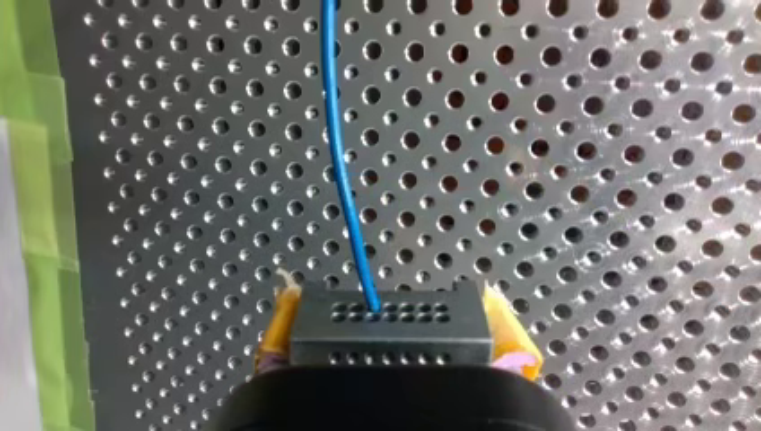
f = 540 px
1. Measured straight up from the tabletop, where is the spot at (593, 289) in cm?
0.0
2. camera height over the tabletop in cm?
26.0
